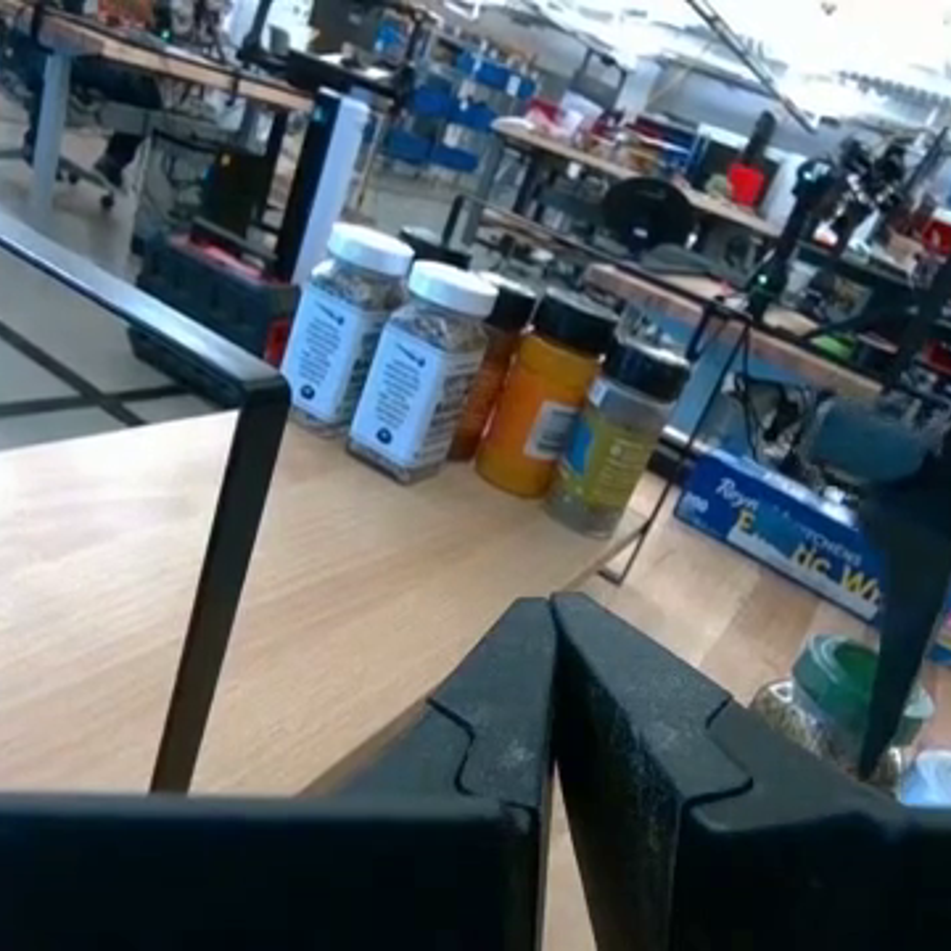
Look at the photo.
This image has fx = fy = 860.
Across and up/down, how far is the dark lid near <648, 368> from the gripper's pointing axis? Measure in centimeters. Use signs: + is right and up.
8.3, -4.0

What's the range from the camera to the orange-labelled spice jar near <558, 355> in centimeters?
44.7

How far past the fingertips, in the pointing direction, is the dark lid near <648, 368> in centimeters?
33.5

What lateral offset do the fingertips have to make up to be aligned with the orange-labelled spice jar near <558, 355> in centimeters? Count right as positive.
3.8

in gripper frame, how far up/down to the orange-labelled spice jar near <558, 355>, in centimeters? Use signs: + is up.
-3.5

